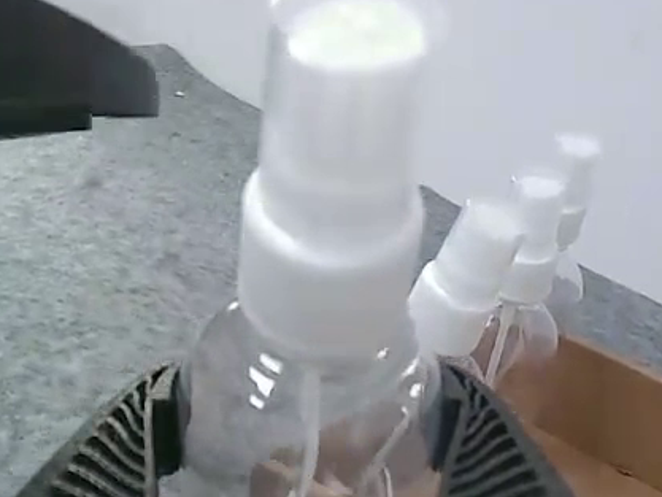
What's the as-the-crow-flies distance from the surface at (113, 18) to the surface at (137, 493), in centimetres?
Approximately 72.0 centimetres.
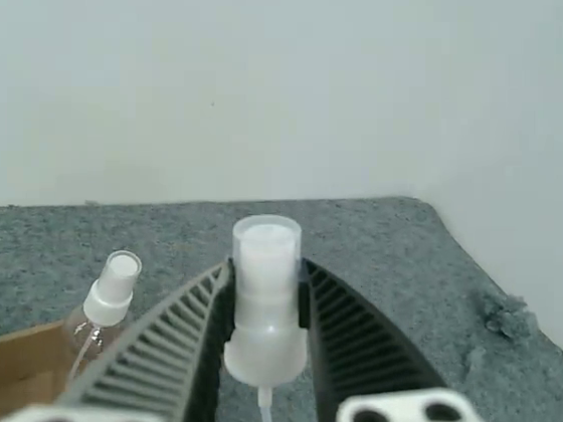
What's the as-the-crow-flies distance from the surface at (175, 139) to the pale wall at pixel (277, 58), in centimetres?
Approximately 14.6 centimetres.
